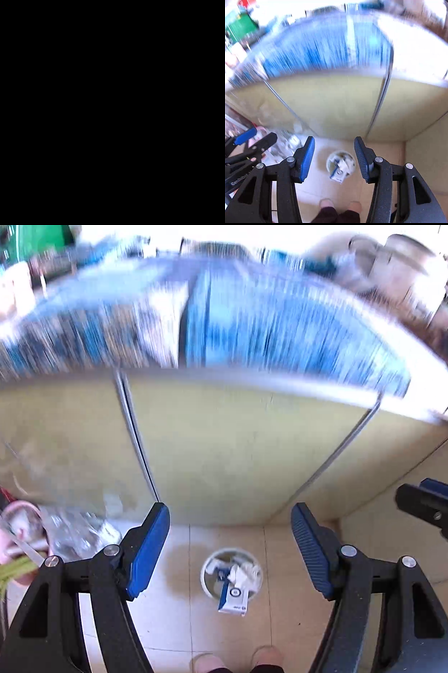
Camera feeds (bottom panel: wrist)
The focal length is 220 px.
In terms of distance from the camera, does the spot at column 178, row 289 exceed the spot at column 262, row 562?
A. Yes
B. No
B. No
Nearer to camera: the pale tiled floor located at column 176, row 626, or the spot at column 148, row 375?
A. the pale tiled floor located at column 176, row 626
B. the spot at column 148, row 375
B. the spot at column 148, row 375
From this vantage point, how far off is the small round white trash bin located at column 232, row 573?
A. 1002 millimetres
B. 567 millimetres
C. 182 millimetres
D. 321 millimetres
B. 567 millimetres
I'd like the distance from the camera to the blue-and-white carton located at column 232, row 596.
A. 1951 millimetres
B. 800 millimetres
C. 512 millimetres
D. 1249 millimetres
C. 512 millimetres
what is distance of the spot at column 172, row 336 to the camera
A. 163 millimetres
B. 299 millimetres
A. 163 millimetres
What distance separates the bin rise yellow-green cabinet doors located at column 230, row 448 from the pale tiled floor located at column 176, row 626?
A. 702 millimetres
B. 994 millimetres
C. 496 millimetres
A. 702 millimetres
